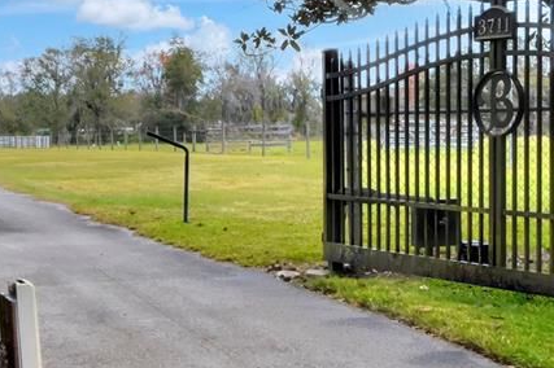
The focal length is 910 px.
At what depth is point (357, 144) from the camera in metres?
7.86

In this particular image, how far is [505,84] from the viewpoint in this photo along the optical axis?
6.44m

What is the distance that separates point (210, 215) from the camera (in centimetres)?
1349

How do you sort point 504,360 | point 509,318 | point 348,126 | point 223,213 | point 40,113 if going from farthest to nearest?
point 40,113 → point 223,213 → point 348,126 → point 509,318 → point 504,360

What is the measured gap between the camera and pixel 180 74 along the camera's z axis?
5394 cm

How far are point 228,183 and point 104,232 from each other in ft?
34.9

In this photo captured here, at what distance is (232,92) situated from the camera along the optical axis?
177ft

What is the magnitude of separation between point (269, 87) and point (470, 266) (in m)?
46.6

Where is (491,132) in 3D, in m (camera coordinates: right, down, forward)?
(1.58, -0.38, 6.62)

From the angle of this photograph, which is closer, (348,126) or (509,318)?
(509,318)

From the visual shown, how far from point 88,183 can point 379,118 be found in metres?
16.0

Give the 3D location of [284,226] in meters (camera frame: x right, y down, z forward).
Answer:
(0.11, 0.56, 12.01)

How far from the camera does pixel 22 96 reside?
62.0 meters

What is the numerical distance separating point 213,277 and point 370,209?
1509 millimetres

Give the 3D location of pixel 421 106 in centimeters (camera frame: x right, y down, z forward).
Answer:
(116, -62, 725)

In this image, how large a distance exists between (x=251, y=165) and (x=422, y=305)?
25942 millimetres

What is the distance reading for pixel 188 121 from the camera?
179ft

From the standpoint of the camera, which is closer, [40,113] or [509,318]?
[509,318]

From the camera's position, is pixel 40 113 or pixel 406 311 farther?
pixel 40 113

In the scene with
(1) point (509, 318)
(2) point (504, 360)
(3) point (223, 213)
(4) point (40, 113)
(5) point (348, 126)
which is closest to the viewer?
(2) point (504, 360)

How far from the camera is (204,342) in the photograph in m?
5.66

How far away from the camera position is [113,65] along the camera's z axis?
2205 inches

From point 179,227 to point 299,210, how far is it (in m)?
3.35
